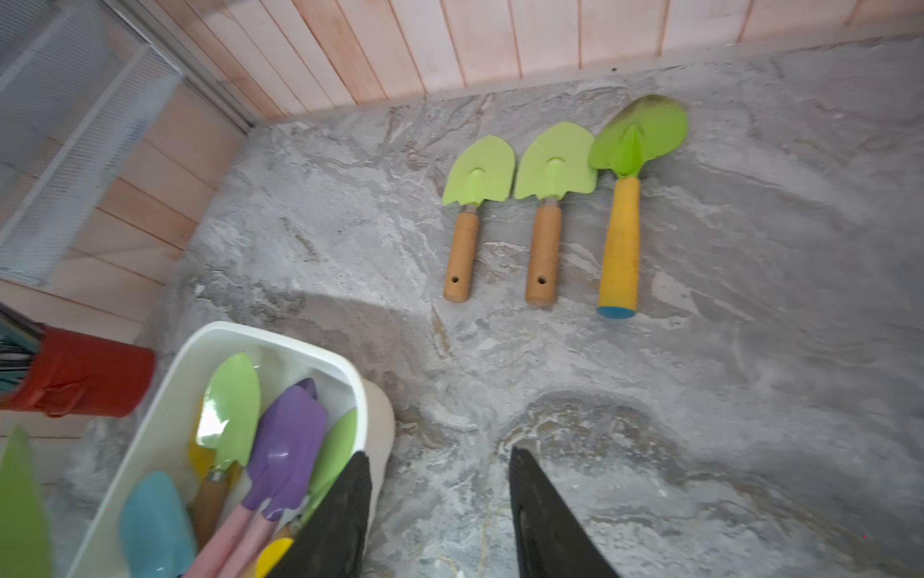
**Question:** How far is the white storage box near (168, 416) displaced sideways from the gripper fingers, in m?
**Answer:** It's 0.266 metres to the left.

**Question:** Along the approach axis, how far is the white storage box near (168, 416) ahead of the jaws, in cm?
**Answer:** Approximately 16.1 centimetres.

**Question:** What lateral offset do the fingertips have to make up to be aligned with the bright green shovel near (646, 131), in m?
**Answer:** About 0.162 metres to the right.

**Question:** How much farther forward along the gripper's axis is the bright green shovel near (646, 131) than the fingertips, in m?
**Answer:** 0.223 metres forward.

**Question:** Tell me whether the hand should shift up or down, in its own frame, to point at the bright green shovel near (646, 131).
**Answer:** Shift up.

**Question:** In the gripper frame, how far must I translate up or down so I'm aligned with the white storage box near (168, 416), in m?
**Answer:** The gripper should go 0.156 metres down.

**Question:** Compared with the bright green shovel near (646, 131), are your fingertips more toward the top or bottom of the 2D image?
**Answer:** The fingertips are nearer the bottom of the 2D image than the bright green shovel near (646, 131).

